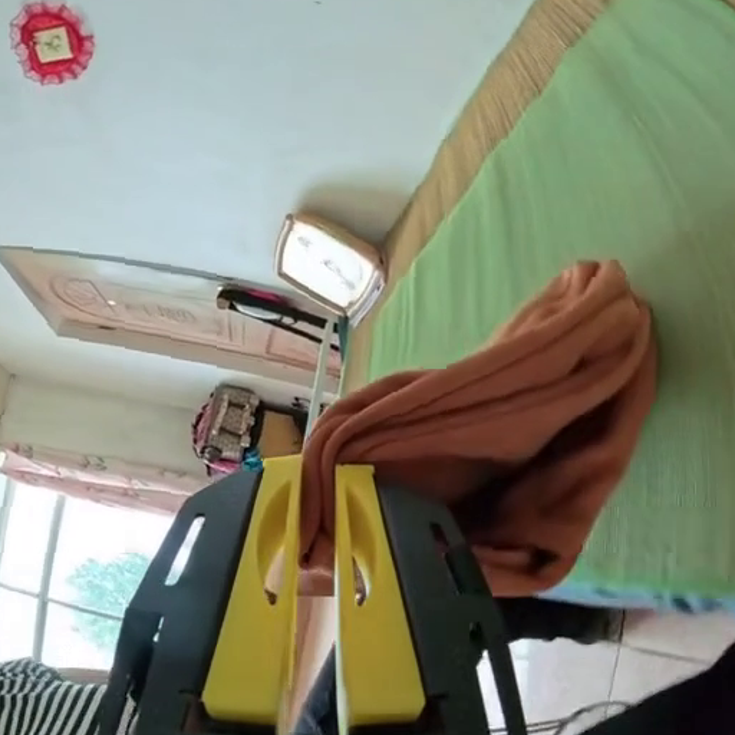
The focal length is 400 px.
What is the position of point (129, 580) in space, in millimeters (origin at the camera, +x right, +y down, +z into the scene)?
(-2188, 1868, 2905)

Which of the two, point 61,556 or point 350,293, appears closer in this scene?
point 350,293

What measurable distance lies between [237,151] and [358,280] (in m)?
0.586

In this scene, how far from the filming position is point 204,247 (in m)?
1.542

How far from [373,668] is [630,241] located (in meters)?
0.470

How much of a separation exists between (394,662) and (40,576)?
4352 millimetres

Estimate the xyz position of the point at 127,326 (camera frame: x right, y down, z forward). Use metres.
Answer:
(-1.518, -0.331, 2.328)

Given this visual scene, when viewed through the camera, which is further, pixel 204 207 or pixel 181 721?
pixel 204 207

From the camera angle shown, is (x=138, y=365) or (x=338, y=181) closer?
(x=338, y=181)

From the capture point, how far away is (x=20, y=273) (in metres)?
1.683

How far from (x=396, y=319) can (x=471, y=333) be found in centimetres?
43.2

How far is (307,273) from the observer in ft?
4.970

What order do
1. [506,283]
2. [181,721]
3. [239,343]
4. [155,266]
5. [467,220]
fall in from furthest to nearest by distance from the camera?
1. [239,343]
2. [155,266]
3. [467,220]
4. [506,283]
5. [181,721]

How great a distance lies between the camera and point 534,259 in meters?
0.566

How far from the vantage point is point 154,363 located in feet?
8.629

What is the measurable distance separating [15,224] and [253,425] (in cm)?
196.8

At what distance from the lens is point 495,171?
2.390 ft

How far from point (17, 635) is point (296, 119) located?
458.0cm

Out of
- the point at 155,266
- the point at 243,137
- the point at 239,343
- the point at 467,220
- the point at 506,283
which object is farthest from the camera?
the point at 239,343

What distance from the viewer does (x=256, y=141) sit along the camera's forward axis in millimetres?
1085

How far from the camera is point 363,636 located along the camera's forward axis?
2.41 inches

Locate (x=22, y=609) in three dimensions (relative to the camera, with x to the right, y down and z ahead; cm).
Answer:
(-328.2, 209.6, 240.7)

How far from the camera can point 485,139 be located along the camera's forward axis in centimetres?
79.6
